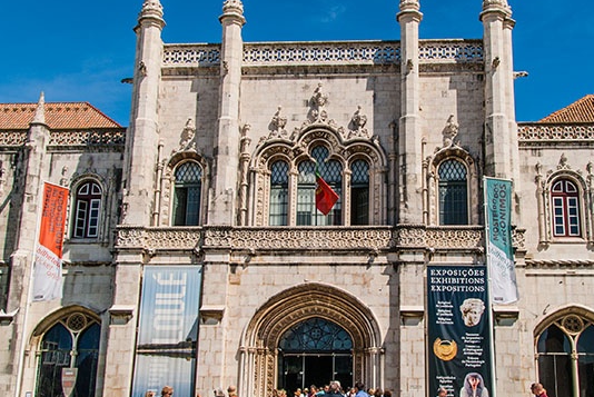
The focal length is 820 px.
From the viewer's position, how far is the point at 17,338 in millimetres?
30828

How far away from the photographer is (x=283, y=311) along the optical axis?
29989 mm

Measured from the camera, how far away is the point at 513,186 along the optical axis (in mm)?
29370

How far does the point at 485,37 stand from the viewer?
31.7 meters

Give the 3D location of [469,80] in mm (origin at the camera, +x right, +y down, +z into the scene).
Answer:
(6754, -4606, 31845)

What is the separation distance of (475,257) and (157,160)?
12701 millimetres

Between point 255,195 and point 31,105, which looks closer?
point 255,195

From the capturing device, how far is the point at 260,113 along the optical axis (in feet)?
106

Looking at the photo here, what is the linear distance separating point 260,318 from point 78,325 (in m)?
7.34

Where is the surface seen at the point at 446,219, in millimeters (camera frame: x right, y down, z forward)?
(5637, 796, 30835)

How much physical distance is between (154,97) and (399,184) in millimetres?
10235

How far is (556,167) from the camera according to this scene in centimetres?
3130

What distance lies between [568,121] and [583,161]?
2318 mm

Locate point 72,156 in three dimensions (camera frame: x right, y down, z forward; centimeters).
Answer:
(-902, -171, 3351)

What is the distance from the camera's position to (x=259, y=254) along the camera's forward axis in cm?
3013

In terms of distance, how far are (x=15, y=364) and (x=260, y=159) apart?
11.7 m

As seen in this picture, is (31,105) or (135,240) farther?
(31,105)

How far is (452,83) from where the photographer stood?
31.9 metres

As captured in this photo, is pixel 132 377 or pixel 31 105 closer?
pixel 132 377

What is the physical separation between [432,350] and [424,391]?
141 centimetres

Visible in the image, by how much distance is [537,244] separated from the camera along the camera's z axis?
30483 millimetres
